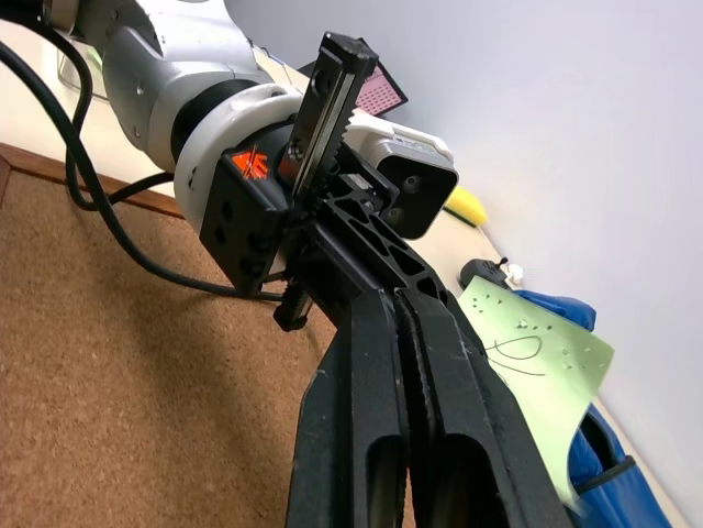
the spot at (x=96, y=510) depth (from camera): 6.1 inches
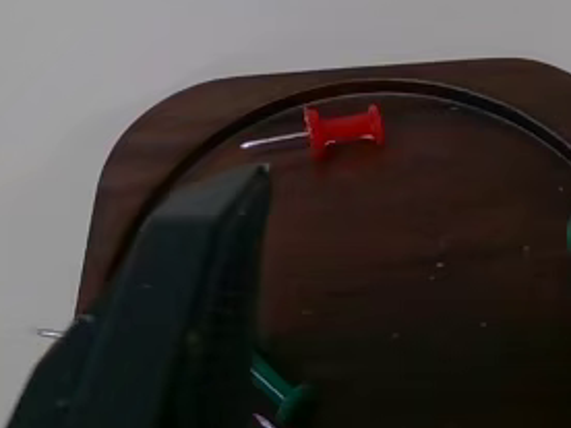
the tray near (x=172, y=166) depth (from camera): 6.1 inches
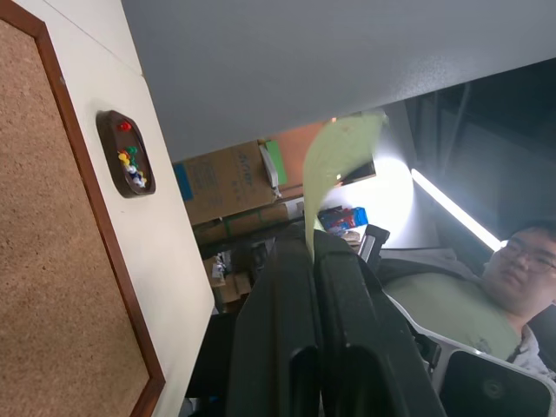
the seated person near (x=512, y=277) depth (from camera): 32.5 inches
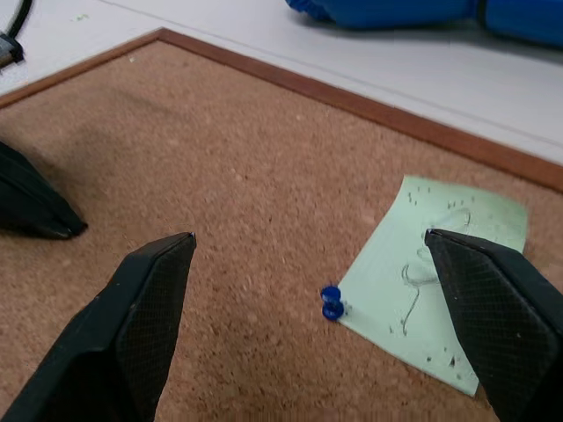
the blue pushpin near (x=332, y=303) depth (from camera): 4.5 inches
